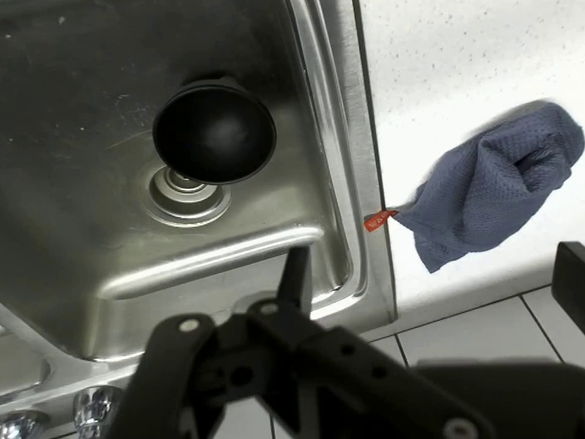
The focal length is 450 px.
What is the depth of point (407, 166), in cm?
46.6
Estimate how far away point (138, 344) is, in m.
0.588
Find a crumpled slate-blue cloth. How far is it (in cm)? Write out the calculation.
Position in the image: (486, 185)
Endpoints: (414, 237), (580, 127)
Span in pixels = sqrt((580 - 414)^2 + (237 - 127)^2) = 199 px
Real span: about 21.4 cm
Distance from the camera = focal length * real span / span in pixels = 450 * 21.4 / 199 = 48.4 cm
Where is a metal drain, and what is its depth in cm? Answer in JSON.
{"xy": [185, 209], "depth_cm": 61.4}
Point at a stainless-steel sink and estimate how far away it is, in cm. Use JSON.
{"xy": [357, 118], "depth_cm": 40.9}
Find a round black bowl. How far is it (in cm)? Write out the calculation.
Position in the image: (214, 133)
Endpoints: (175, 95), (254, 173)
Span in pixels = sqrt((254 - 175)^2 + (173 - 95)^2) = 111 px
Real span: about 11.8 cm
Distance from the camera = focal length * real span / span in pixels = 450 * 11.8 / 111 = 47.8 cm
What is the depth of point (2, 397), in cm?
57.6
